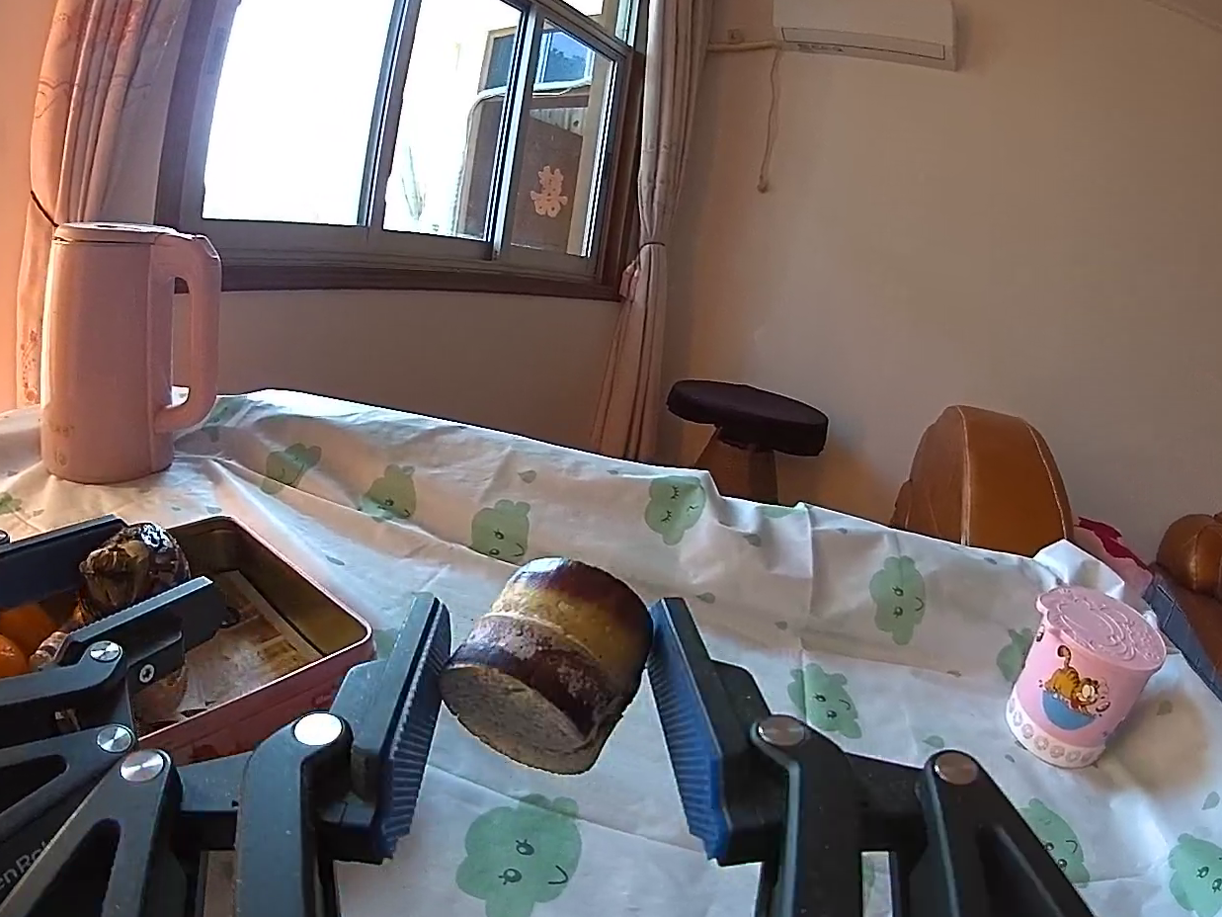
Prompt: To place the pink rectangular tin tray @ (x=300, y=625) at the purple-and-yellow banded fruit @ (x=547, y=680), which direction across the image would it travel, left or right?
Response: right

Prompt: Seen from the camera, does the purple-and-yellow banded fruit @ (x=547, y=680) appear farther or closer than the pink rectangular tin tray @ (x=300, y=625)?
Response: closer

